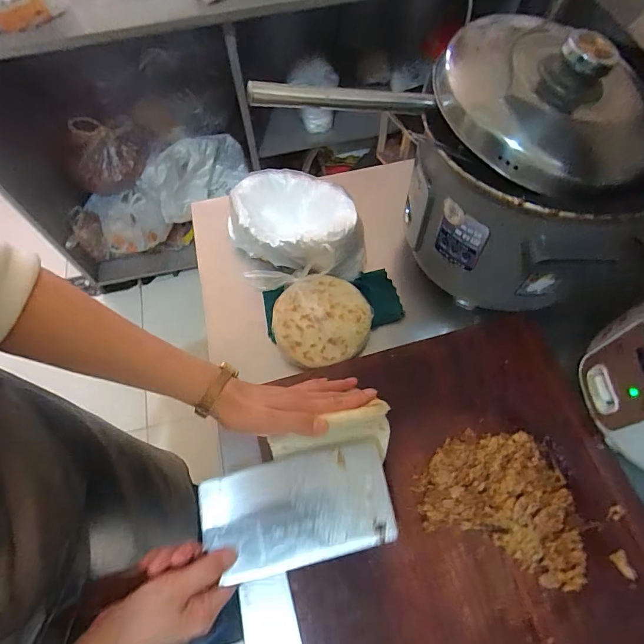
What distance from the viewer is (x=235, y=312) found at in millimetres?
746

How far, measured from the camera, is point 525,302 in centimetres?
49.5

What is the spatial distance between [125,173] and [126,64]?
31.7cm

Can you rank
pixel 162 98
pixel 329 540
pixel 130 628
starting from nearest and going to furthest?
1. pixel 130 628
2. pixel 329 540
3. pixel 162 98

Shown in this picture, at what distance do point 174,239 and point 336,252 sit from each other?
1.092m

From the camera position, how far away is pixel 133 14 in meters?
0.820

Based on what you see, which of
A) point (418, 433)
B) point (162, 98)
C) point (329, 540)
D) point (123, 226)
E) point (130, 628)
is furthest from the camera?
point (123, 226)

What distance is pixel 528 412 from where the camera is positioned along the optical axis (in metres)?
0.485

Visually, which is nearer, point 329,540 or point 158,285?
point 329,540

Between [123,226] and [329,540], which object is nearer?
[329,540]

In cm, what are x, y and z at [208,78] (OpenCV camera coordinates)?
(-31.0, -66.6, 110.9)

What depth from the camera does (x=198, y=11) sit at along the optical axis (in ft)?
2.527

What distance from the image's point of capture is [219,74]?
3.560 feet

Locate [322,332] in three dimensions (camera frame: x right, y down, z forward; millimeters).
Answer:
(0, 14, 519)

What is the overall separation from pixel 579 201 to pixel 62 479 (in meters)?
0.550

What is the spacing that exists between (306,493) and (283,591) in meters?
0.123

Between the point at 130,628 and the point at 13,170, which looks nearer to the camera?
the point at 130,628

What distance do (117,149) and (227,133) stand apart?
369 millimetres

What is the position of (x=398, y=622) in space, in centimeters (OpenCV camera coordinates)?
(7.3, 28.9, 38.9)

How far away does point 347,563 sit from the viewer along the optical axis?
409 millimetres

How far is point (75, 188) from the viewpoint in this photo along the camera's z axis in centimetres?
131.0

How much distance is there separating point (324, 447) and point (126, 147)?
1.248 metres

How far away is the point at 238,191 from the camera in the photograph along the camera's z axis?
0.558m
